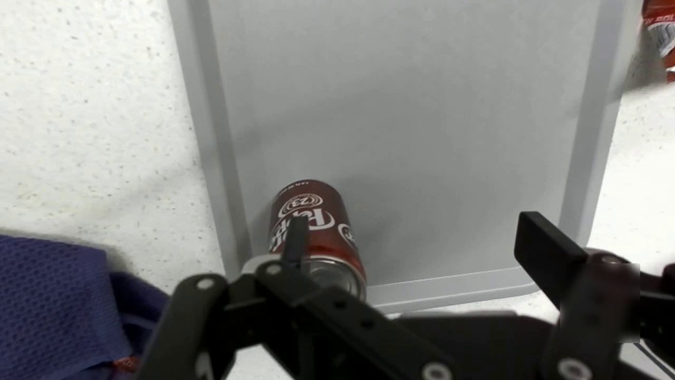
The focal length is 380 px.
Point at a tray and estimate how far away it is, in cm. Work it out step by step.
Pixel: (411, 106)
Edge pixels: (200, 156), (607, 156)
Span in the image = 607 - 200 = 407 px
Physical span ~ 30.9 cm
Distance from the camera = focal length * physical span / span in the image = 380 * 30.9 / 407 = 28.9 cm
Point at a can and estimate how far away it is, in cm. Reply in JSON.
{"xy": [337, 238], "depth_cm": 21.7}
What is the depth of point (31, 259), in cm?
26.2
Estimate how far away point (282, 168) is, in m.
0.286
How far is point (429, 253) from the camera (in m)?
0.334
